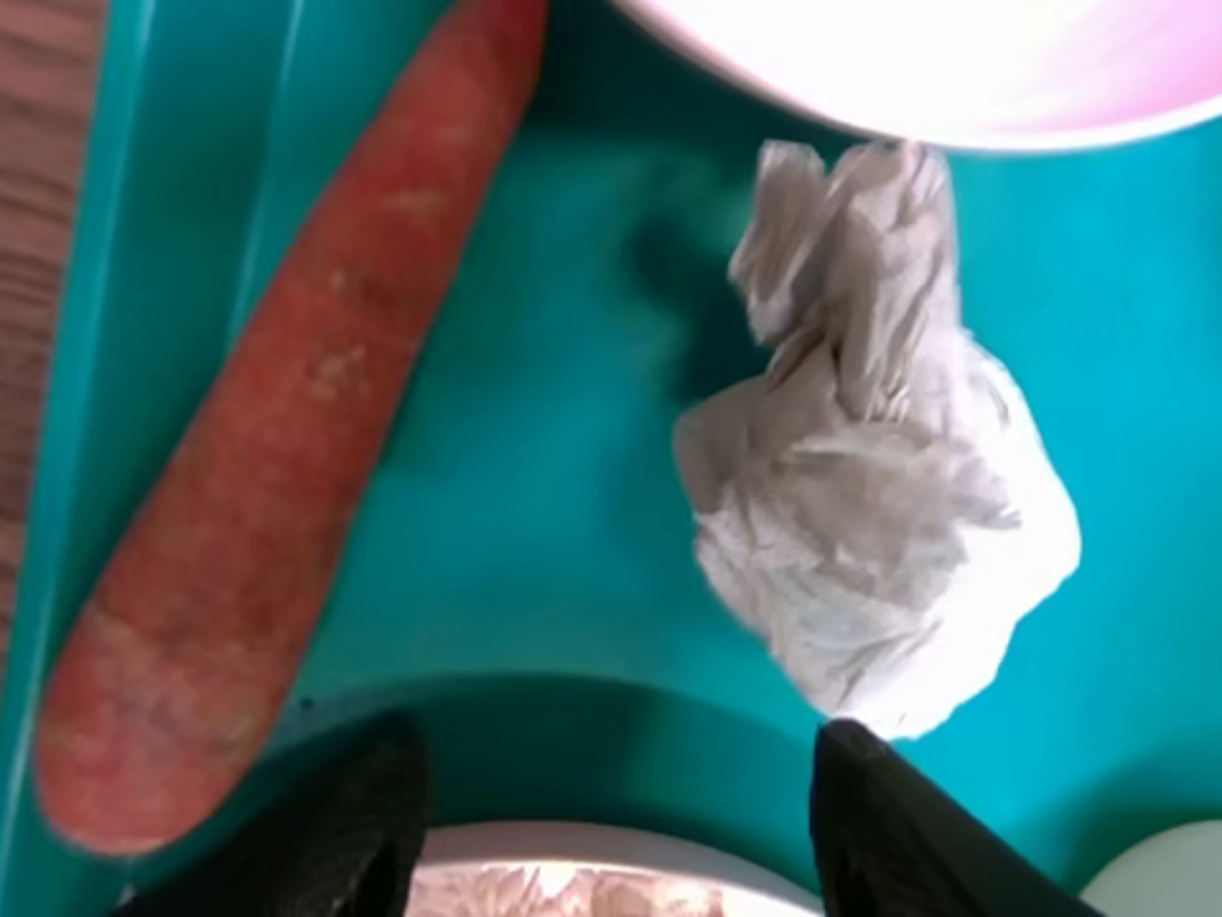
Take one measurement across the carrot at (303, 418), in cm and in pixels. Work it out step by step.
Actual size ≈ 2.1 cm
Edges: (221, 377), (378, 456)
Size in the image = √((378 − 221)² + (456 − 377)²) = 176 px
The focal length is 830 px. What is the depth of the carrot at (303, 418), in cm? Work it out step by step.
Distance = focal length × actual size ÷ size in the image = 830 × 2.1 ÷ 176 = 9.9 cm
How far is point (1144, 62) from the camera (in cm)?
8.9
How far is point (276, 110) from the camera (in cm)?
11.3
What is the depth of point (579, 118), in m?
0.117
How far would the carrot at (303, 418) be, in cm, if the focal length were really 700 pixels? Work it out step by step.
Distance = focal length × actual size ÷ size in the image = 700 × 2.1 ÷ 176 = 8.4 cm
